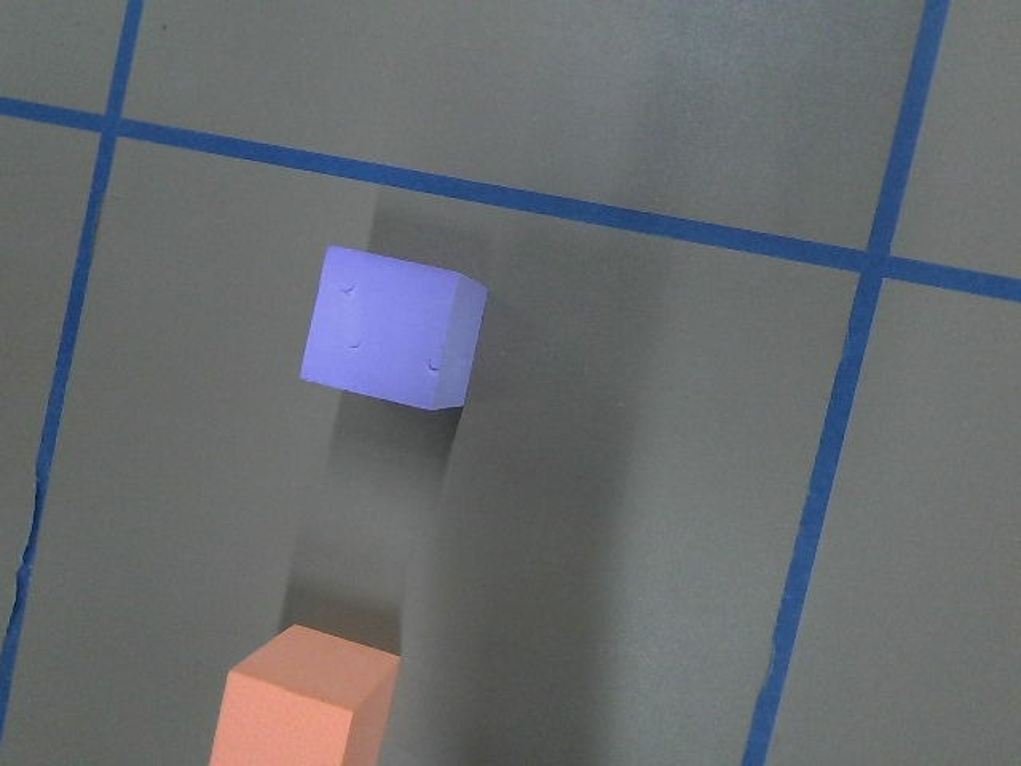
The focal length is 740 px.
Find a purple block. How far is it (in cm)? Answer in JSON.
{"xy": [394, 323], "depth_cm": 31.5}
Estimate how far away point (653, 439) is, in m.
0.357
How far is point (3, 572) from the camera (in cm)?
42.2
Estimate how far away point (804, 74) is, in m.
0.343
